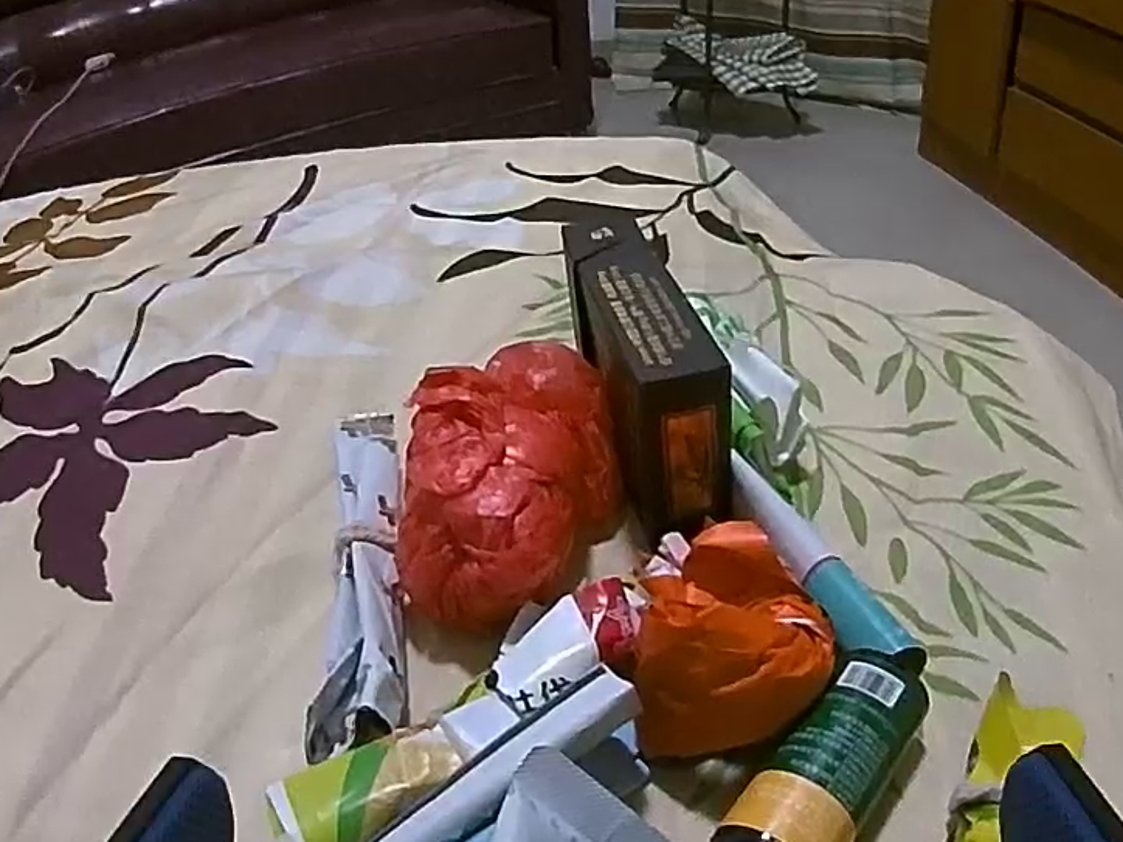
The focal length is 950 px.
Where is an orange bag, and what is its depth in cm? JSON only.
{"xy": [732, 655], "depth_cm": 17.3}
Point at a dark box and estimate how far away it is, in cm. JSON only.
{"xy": [638, 326], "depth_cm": 22.8}
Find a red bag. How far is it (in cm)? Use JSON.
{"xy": [507, 473], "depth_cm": 21.0}
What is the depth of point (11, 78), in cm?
165.7
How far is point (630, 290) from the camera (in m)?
0.241
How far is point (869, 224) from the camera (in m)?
1.784
